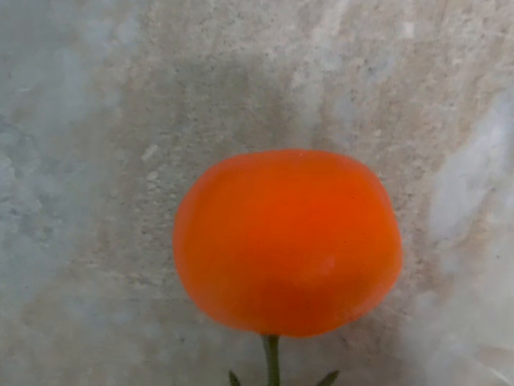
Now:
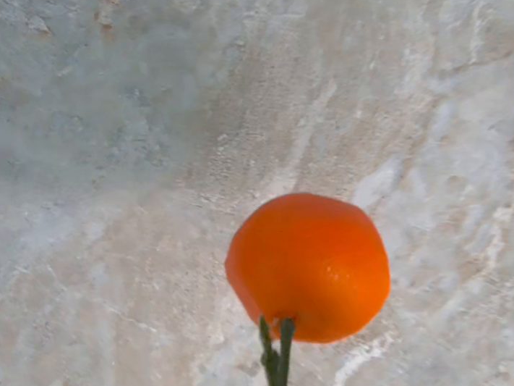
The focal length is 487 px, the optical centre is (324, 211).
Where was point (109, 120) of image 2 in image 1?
out of view
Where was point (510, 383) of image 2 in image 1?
out of view
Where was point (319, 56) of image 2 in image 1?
out of view
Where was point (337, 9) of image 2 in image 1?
out of view
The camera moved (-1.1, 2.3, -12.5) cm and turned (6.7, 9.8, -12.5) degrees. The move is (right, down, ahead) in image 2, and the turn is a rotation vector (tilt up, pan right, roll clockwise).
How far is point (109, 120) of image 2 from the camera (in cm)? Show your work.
Same point in image 1: out of view, so can't triangulate
Estimated depth ~ 23.3 cm
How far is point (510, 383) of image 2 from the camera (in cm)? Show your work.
Same point in image 1: out of view, so can't triangulate
Estimated depth ~ 23.9 cm
